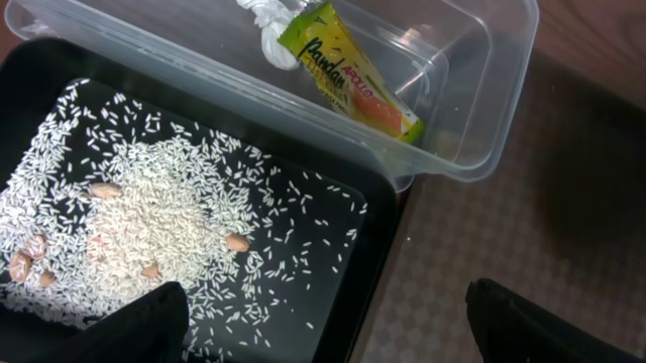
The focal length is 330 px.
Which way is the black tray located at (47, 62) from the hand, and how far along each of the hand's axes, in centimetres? Left 18.5 cm, up 4.9 cm, forward 15.9 cm.
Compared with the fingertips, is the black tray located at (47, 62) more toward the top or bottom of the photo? Top.
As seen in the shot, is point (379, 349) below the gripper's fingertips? Yes.
